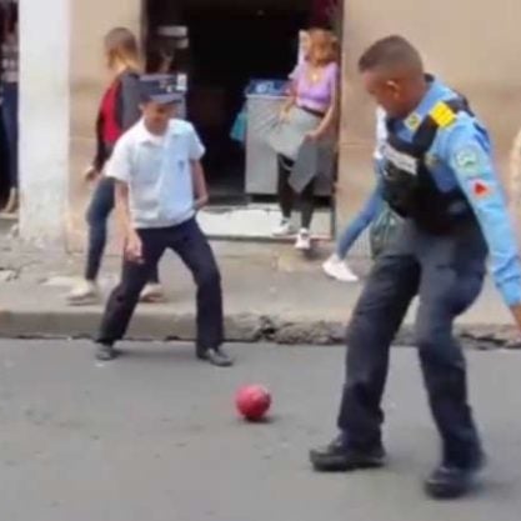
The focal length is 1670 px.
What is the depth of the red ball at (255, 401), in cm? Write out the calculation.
Endpoints: (253, 384), (253, 422)
Actual size ≈ 17.0 cm
Apparent size = 422 − 384 = 38 px
Depth = focal length × actual size ÷ apparent size = 1670 × 17.0 ÷ 38 = 747.1 cm
